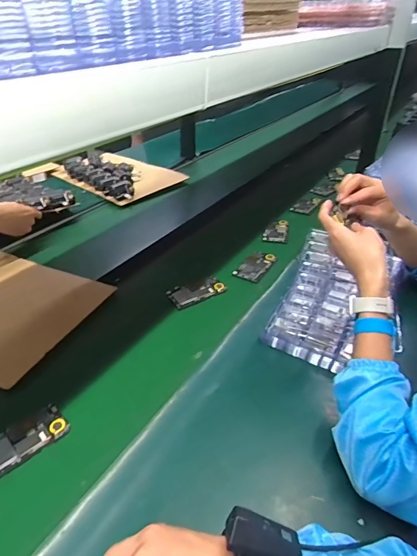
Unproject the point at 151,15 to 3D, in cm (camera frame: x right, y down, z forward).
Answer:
(-5.3, -24.7, 35.5)

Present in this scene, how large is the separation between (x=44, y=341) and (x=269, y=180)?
84.5 cm

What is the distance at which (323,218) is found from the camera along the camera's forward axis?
1.933ft

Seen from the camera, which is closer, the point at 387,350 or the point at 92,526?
the point at 92,526

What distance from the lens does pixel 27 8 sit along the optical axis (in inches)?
10.31

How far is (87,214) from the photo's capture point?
1.147 m

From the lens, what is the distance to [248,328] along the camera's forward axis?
2.284 ft

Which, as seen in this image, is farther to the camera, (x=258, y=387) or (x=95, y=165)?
(x=95, y=165)

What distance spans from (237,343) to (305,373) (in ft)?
0.420

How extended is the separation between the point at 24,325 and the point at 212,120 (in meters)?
1.707

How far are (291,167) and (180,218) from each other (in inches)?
16.18

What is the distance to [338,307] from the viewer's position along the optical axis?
28.85 inches

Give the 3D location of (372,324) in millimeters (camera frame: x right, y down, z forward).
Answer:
(218, 62, 502)

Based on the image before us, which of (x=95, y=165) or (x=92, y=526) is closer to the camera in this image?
(x=92, y=526)

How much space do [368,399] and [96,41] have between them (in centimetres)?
47.7

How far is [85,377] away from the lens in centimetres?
82.0

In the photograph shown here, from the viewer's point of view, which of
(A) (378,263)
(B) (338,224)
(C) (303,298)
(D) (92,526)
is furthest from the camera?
(C) (303,298)

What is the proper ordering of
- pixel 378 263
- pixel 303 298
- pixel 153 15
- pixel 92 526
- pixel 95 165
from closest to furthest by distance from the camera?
1. pixel 153 15
2. pixel 92 526
3. pixel 378 263
4. pixel 303 298
5. pixel 95 165

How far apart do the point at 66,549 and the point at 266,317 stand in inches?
17.98

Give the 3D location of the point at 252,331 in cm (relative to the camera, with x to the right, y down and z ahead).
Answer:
(8.1, 9.8, 69.7)

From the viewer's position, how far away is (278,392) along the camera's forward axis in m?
0.630

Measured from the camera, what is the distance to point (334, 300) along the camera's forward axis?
0.755 metres

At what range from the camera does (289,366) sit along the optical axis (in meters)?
0.663
